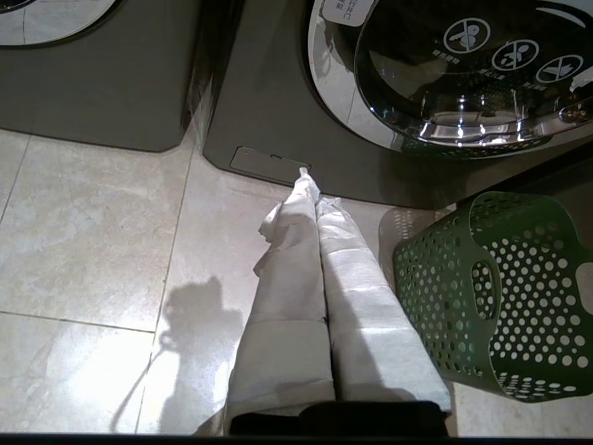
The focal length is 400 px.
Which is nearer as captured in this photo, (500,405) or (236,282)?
(236,282)

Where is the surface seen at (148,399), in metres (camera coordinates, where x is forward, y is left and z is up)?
(0.785, 0.296, -0.353)

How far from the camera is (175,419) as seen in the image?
79.2 cm

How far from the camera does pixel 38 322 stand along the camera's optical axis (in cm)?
75.7

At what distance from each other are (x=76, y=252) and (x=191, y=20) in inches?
20.75

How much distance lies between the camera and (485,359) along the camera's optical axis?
2.325 ft

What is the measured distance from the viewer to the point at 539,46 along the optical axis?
21.01 inches

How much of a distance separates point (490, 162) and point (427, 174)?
12.6 cm

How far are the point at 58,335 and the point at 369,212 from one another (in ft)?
2.519

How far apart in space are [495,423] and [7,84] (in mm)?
1293

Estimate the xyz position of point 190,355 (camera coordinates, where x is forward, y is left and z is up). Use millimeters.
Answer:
(834, 223, -279)

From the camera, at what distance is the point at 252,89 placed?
0.664 metres

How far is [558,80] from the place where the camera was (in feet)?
1.956

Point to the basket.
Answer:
[505, 297]

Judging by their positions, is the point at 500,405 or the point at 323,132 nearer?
the point at 323,132

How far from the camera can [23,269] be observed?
0.772m

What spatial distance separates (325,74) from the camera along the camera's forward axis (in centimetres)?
58.7

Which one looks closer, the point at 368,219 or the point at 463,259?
the point at 463,259
